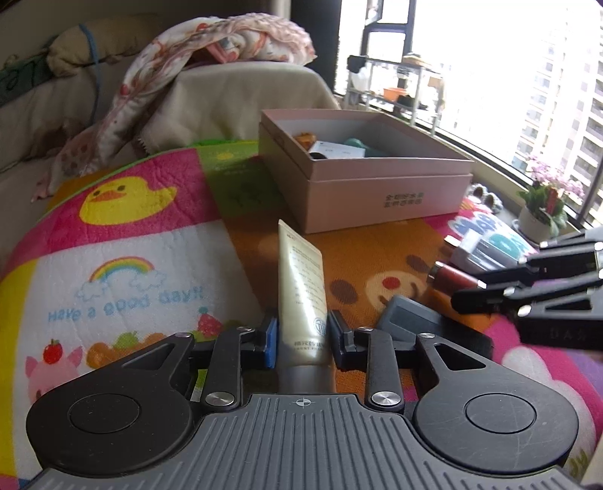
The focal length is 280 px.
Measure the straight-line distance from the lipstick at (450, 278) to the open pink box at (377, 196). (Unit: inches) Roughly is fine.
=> Just about 4 in.
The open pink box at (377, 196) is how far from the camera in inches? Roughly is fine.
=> About 10 in.
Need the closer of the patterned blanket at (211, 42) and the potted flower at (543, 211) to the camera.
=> The closer one is the patterned blanket.
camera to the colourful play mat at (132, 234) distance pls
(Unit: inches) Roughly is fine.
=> 9 in from the camera.
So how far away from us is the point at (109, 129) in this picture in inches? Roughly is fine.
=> Looks like 14 in.
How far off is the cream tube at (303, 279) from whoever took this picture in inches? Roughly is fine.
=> Close to 6 in.
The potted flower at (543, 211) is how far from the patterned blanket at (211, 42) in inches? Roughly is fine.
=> Looks like 67 in.
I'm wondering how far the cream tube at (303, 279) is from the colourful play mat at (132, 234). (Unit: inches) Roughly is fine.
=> Straight line: 7 in.
